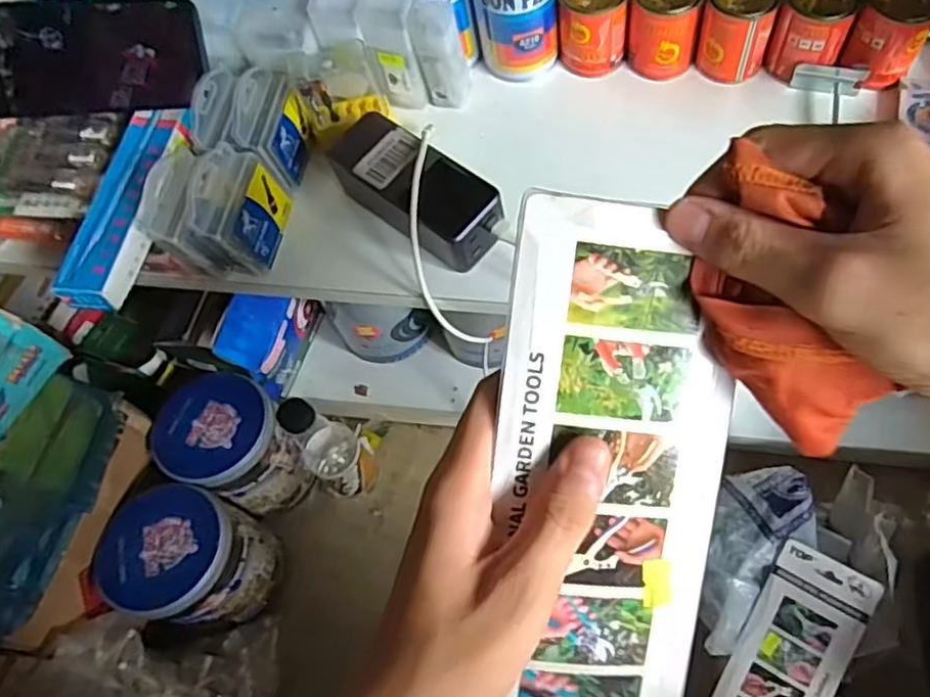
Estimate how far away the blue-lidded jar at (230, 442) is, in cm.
72.5
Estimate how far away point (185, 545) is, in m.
0.612
